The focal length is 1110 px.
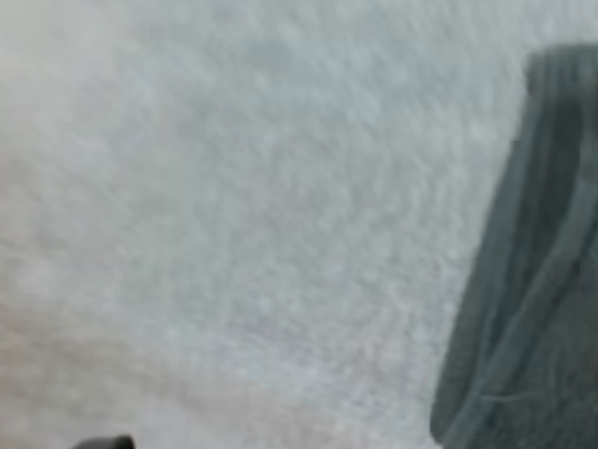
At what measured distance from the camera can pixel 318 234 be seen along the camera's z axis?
0.392m

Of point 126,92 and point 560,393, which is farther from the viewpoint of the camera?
point 126,92

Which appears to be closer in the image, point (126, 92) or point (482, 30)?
point (482, 30)

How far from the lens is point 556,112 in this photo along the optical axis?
1.163 feet

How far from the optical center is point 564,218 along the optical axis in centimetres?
34.5

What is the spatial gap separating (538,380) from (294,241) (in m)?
0.104

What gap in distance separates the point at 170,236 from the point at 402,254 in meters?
0.099

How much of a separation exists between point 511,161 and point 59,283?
19.3 cm

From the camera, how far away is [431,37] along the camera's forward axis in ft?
1.265

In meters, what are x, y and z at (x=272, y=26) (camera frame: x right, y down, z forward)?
(-0.010, -0.075, 0.423)

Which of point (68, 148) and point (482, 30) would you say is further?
point (68, 148)

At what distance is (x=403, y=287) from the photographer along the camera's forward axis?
1.214ft

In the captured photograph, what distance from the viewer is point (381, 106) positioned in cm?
39.0

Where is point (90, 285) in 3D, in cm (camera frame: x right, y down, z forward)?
(-8.2, 2.4, 44.1)

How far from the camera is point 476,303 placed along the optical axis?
35.4 centimetres

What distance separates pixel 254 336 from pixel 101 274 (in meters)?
0.078

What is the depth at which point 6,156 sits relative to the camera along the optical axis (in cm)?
48.1

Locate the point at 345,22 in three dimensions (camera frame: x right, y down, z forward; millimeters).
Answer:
(17, -73, 405)

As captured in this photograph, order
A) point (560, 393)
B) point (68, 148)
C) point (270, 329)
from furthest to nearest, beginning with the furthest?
point (68, 148), point (270, 329), point (560, 393)

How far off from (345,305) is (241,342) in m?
0.044

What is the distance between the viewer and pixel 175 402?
408 mm

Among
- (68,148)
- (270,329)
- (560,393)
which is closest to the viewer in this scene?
(560,393)

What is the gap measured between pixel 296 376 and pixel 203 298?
51 millimetres
